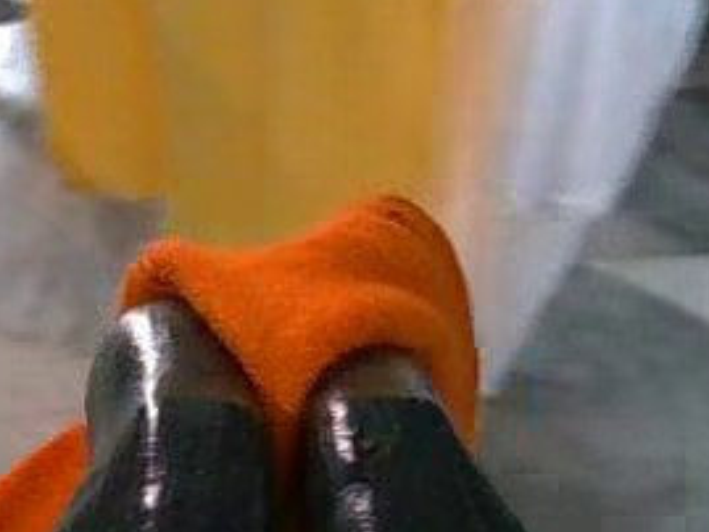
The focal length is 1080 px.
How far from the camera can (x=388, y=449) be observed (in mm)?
69

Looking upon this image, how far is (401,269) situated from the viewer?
0.323ft

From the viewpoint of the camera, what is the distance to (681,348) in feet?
3.556

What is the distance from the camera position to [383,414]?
72 mm

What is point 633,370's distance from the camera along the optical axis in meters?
1.063

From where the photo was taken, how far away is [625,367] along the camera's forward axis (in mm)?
1066

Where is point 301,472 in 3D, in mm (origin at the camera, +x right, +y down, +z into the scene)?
(-4, 14, 73)

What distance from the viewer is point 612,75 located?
0.742 metres

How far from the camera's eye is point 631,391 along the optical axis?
1.045 metres

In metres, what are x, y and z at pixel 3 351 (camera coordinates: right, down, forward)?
(-0.364, 0.089, 1.060)

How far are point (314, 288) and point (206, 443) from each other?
0.022 m

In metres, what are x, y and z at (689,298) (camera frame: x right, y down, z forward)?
(0.332, 0.034, 1.133)

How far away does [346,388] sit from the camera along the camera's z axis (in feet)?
0.244
